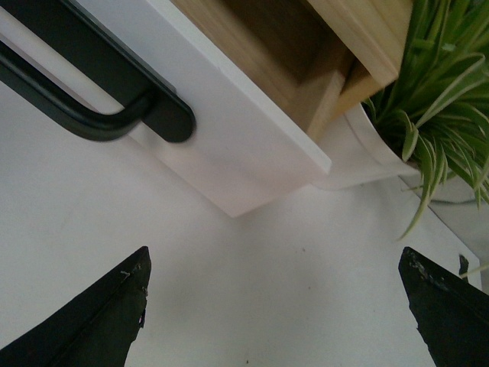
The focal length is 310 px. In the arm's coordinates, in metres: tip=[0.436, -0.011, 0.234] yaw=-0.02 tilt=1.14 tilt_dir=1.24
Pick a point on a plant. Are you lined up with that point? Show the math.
Plant: at (430, 115)
Spot straight below the gripper: (113, 313)
Gap right in the image ≈ 0.111 m
Gap up in the image ≈ 0.103 m
Image right, in the arm's axes = (cos(yaw), sin(yaw)) = (cos(-0.02), sin(-0.02)) = (1.000, -0.020)
Image up, in the arm's axes = (-sin(yaw), cos(yaw)) = (0.020, 1.000)
Move = gap right × image right + gap up × image up = 0.111 × (1.000, -0.020) + 0.103 × (0.020, 1.000) = (0.113, 0.101) m
New position = tip + move = (0.436, -0.011) + (0.113, 0.101) = (0.549, 0.090) m
Distance to move = √(0.113² + 0.101²) = 0.152 m
Lined up (within 0.02 m)? 0.152 ≥ 0.02, so no
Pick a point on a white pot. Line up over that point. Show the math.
White pot: at (362, 160)
Spot straight below the gripper: (113, 313)
Gap right in the image ≈ 0.202 m
Gap up in the image ≈ 0.165 m
Image right, in the arm's axes = (cos(yaw), sin(yaw)) = (cos(-0.02), sin(-0.02)) = (1.000, -0.020)
Image up, in the arm's axes = (-sin(yaw), cos(yaw)) = (0.020, 1.000)
Move = gap right × image right + gap up × image up = 0.202 × (1.000, -0.020) + 0.165 × (0.020, 1.000) = (0.205, 0.161) m
New position = tip + move = (0.436, -0.011) + (0.205, 0.161) = (0.641, 0.150) m
Distance to move = √(0.205² + 0.161²) = 0.261 m
Lined up before the move (within 0.02 m)? 0.261 ≥ 0.02, so no
